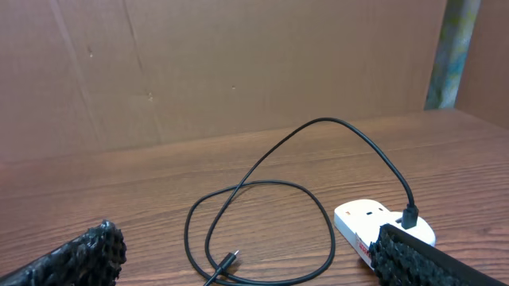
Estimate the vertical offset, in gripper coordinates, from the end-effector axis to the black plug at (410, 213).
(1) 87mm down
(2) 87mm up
1

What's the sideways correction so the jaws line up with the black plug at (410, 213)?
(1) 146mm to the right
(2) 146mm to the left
1

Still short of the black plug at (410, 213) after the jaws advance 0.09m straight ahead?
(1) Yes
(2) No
1

